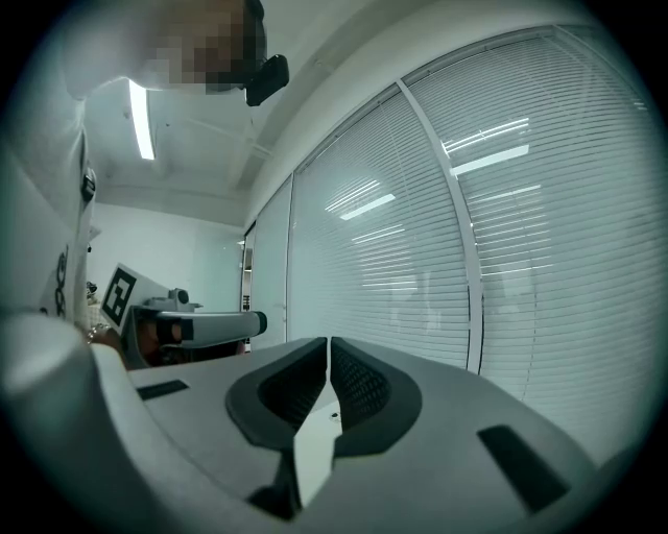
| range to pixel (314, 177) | 93 centimeters. |
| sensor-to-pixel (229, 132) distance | 137 centimeters. |
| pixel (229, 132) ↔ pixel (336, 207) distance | 196 centimeters. |
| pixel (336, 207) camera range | 75 centimeters. |
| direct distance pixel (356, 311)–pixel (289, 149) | 155 centimeters. |
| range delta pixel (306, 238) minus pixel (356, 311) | 30 centimeters. |
